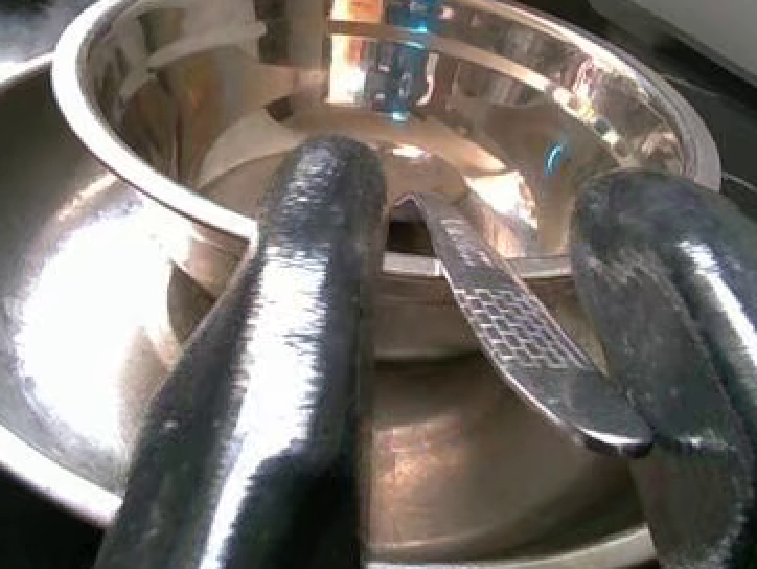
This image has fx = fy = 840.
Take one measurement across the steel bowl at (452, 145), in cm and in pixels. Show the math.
Physical span ~ 13.3 cm
Edge pixels: (63, 112), (718, 169)
Span in pixels = sqrt((718 - 63)**2 + (169 - 112)**2) = 657 px
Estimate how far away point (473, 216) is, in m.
0.21
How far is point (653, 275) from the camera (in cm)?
7.5
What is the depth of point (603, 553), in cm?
10.1
